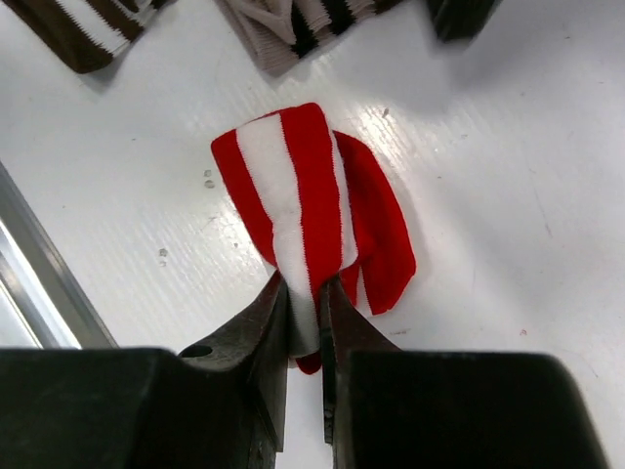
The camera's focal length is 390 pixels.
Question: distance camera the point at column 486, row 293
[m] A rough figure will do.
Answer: Around 0.16m.

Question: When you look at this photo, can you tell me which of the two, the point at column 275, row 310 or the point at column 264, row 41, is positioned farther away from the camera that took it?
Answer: The point at column 264, row 41.

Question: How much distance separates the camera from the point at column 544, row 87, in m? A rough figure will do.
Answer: Around 0.15m.

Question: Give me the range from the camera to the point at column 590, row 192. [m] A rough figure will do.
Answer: Around 0.15m.

